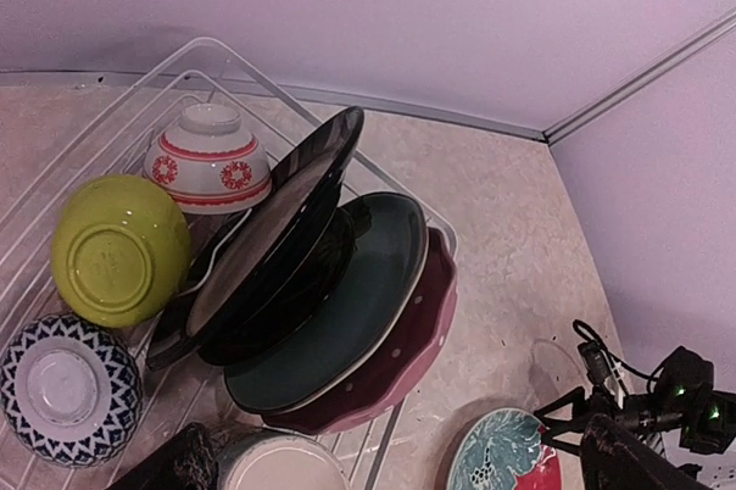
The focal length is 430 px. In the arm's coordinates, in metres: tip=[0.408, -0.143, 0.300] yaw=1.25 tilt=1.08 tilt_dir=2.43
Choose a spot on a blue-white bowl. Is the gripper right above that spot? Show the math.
Blue-white bowl: at (67, 387)
Where the gripper would land: (240, 443)
Error right in the image ≈ -0.100 m
Error up in the image ≈ 0.017 m
Image right, in the arm's axes = (cos(yaw), sin(yaw)) = (cos(1.25), sin(1.25)) = (0.315, 0.949)
Image up, in the arm's axes = (-sin(yaw), cos(yaw)) = (-0.949, 0.315)
Move = error right × image right + error up × image up = -0.100 × (0.315, 0.949) + 0.017 × (-0.949, 0.315) = (-0.048, -0.090) m
Target = tip + move = (0.408, -0.143) + (-0.048, -0.090) = (0.360, -0.233) m
Distance to move = √((-0.048)² + (-0.090)²) = 0.102 m
Lined up (within 0.02 m)? 0.102 ≥ 0.02, so no
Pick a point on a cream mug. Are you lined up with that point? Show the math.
Cream mug: at (283, 484)
Where the gripper would land: (240, 443)
Error right in the image ≈ 0.022 m
Error up in the image ≈ -0.020 m
Image right, in the arm's axes = (cos(yaw), sin(yaw)) = (cos(1.25), sin(1.25)) = (0.315, 0.949)
Image up, in the arm's axes = (-sin(yaw), cos(yaw)) = (-0.949, 0.315)
Move = error right × image right + error up × image up = 0.022 × (0.315, 0.949) + (-0.020) × (-0.949, 0.315) = (0.026, 0.015) m
Target = tip + move = (0.408, -0.143) + (0.026, 0.015) = (0.434, -0.128) m
Distance to move = √(0.026² + 0.015²) = 0.030 m
Lined up (within 0.02 m)? 0.030 ≥ 0.02, so no
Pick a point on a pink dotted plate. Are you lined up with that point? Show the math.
Pink dotted plate: at (408, 338)
Where the gripper would land: (240, 443)
Error right in the image ≈ 0.090 m
Error up in the image ≈ 0.066 m
Image right, in the arm's axes = (cos(yaw), sin(yaw)) = (cos(1.25), sin(1.25)) = (0.315, 0.949)
Image up, in the arm's axes = (-sin(yaw), cos(yaw)) = (-0.949, 0.315)
Move = error right × image right + error up × image up = 0.090 × (0.315, 0.949) + 0.066 × (-0.949, 0.315) = (-0.034, 0.106) m
Target = tip + move = (0.408, -0.143) + (-0.034, 0.106) = (0.374, -0.037) m
Distance to move = √((-0.034)² + 0.106²) = 0.111 m
Lined up (within 0.02 m)? 0.111 ≥ 0.02, so no
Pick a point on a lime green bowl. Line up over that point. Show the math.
Lime green bowl: at (120, 249)
Where the gripper would land: (240, 443)
Error right in the image ≈ -0.081 m
Error up in the image ≈ 0.109 m
Image right, in the arm's axes = (cos(yaw), sin(yaw)) = (cos(1.25), sin(1.25)) = (0.315, 0.949)
Image up, in the arm's axes = (-sin(yaw), cos(yaw)) = (-0.949, 0.315)
Move = error right × image right + error up × image up = -0.081 × (0.315, 0.949) + 0.109 × (-0.949, 0.315) = (-0.129, -0.043) m
Target = tip + move = (0.408, -0.143) + (-0.129, -0.043) = (0.279, -0.186) m
Distance to move = √((-0.129)² + (-0.043)²) = 0.136 m
Already lined up (within 0.02 m)? 0.136 ≥ 0.02, so no
